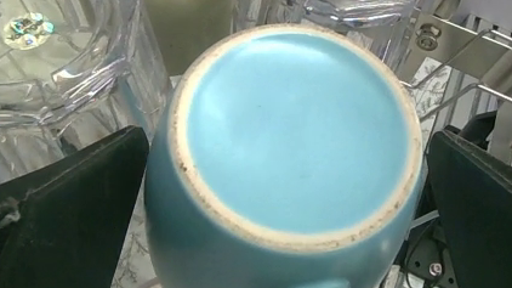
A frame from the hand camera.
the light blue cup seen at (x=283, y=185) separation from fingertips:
4.7 cm
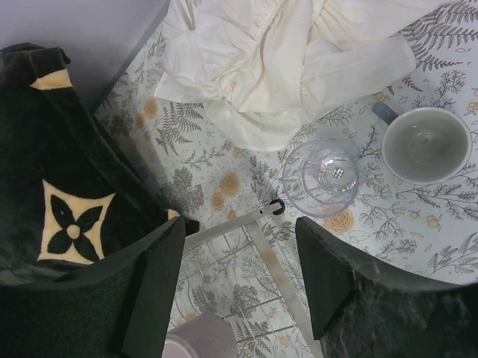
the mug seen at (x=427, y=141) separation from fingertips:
28.0 cm
